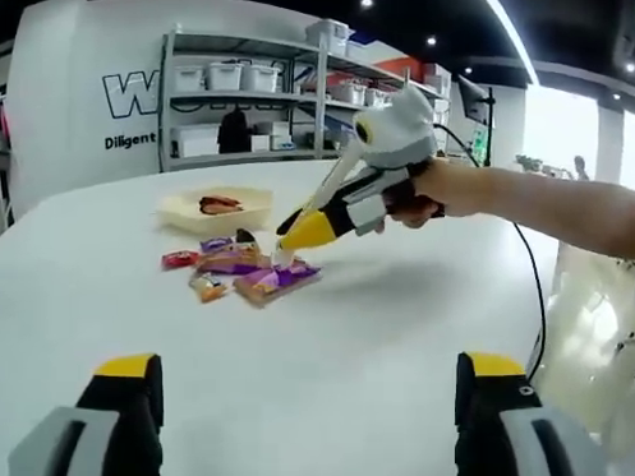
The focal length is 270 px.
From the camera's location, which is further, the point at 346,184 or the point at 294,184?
the point at 294,184

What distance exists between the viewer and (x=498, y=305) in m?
0.24

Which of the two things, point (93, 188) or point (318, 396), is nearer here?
point (318, 396)

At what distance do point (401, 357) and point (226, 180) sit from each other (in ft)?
2.50

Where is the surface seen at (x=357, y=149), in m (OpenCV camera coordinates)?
(0.039, -0.085, 0.249)

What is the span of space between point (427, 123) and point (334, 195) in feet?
0.39

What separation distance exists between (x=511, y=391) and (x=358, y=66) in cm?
343.2

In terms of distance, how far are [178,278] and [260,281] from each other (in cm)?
10.1

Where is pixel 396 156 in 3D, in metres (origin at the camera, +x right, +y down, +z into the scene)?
(0.073, -0.075, 0.233)

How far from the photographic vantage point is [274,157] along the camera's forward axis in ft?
9.21

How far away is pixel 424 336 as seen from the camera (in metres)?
0.21

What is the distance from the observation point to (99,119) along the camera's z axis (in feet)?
5.69

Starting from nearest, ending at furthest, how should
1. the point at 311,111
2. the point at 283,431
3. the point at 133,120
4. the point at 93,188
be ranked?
the point at 283,431
the point at 93,188
the point at 133,120
the point at 311,111

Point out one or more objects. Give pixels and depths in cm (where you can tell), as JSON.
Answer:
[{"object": "round white table", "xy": [314, 379], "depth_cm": 16.4}, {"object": "cream tray", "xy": [189, 215]}, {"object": "black cable", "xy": [541, 297]}]

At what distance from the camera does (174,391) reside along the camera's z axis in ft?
0.45

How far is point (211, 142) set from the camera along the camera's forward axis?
2.20m

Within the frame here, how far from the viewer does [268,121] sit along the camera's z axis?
2.65 m

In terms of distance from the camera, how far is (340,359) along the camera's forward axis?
0.600 ft
